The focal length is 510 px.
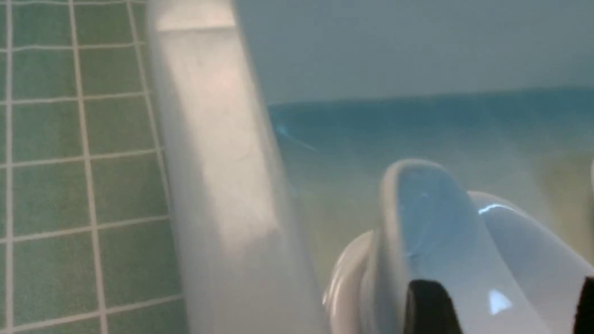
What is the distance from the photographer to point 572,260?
0.220 meters

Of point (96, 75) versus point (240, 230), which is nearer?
point (240, 230)

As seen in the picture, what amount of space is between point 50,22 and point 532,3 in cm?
33.2

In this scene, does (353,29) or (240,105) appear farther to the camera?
(353,29)

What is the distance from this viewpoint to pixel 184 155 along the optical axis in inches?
5.36

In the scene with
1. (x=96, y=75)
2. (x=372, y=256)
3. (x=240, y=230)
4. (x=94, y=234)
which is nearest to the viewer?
(x=240, y=230)

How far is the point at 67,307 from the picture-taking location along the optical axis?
249mm

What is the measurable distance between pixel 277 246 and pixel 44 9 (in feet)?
1.116

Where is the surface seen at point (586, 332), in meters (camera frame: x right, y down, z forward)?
(0.060, 0.034, 0.102)

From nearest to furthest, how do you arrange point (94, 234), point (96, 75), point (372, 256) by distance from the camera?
point (372, 256)
point (94, 234)
point (96, 75)

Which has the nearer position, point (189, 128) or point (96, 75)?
point (189, 128)

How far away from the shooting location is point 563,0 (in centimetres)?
34.7

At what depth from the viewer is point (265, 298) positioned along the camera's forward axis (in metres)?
0.113

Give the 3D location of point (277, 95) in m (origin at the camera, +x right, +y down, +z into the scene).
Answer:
(-0.013, -0.048, 0.353)

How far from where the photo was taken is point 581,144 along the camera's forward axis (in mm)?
382

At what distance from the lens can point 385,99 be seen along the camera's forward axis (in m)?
0.377

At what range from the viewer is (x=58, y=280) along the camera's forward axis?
25.7 centimetres

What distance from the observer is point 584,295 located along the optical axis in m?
0.103

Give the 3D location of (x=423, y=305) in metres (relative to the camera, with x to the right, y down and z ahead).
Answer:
(0.024, 0.026, 0.096)

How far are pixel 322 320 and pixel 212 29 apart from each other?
0.101 m

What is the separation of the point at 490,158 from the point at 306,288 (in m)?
0.278

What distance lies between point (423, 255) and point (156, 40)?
0.143 metres

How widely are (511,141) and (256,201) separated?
29.5cm
